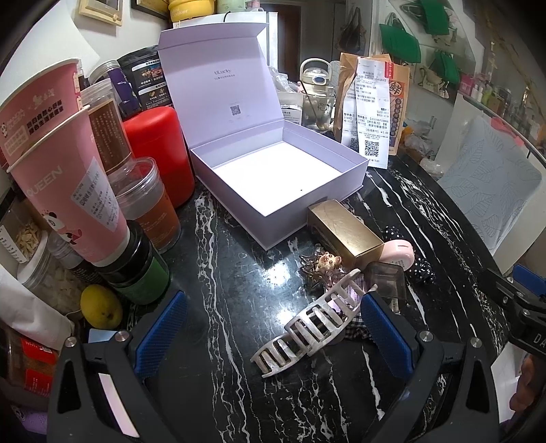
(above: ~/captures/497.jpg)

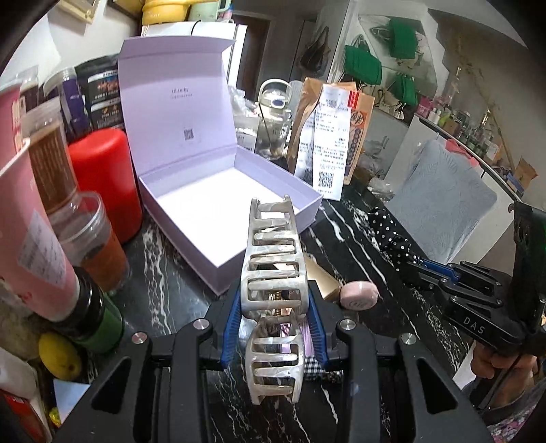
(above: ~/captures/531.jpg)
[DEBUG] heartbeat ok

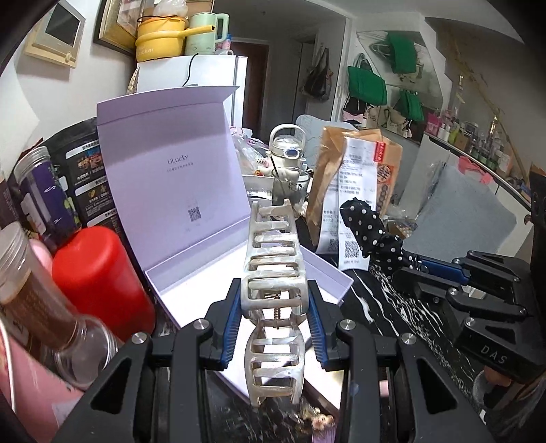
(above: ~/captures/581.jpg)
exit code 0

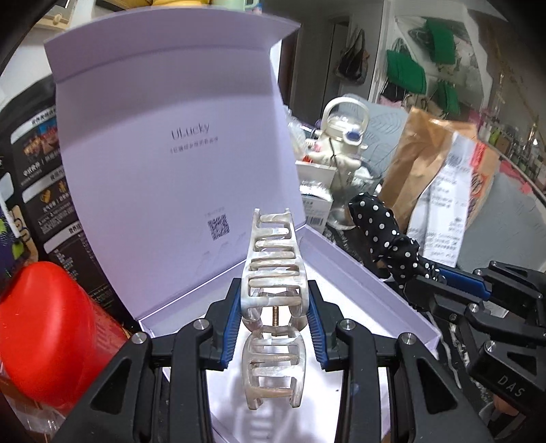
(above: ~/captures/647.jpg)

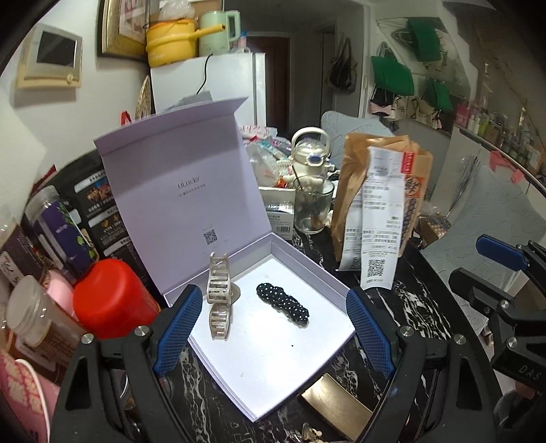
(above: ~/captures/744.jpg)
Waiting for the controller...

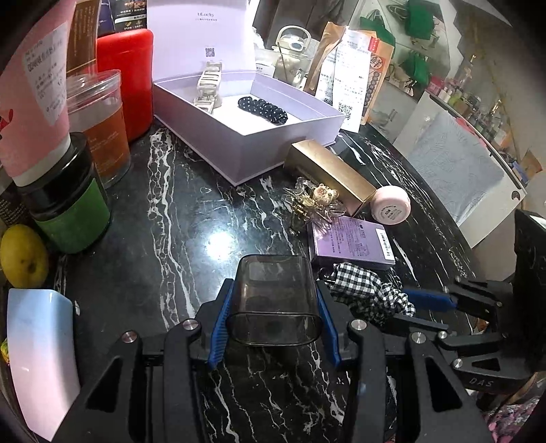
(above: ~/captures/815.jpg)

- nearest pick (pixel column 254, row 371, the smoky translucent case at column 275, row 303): the smoky translucent case at column 275, row 303
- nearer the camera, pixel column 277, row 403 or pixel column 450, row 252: pixel column 277, row 403
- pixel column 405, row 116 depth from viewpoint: 1640 millimetres
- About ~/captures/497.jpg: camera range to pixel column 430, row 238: 275 millimetres
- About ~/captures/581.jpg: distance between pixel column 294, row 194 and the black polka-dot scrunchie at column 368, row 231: 394 millimetres
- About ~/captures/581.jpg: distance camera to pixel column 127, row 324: 190 millimetres
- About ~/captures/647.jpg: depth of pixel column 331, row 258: 250 millimetres
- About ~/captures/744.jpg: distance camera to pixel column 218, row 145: 304 millimetres
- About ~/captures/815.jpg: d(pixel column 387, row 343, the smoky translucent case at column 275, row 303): 53 millimetres
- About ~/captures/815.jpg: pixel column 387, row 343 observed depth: 67 millimetres
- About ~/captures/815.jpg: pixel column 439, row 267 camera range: 222 millimetres
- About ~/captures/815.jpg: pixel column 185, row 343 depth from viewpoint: 65 millimetres
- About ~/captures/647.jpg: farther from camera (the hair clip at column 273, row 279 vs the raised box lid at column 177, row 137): the raised box lid
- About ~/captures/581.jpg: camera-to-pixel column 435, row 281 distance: 105 millimetres
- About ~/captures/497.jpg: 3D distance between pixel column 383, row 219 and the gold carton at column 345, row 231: 125 millimetres
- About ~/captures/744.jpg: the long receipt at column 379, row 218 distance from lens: 321 millimetres
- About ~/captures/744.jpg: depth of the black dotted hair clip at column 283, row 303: 312 millimetres
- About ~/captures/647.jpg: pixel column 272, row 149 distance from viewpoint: 207 millimetres
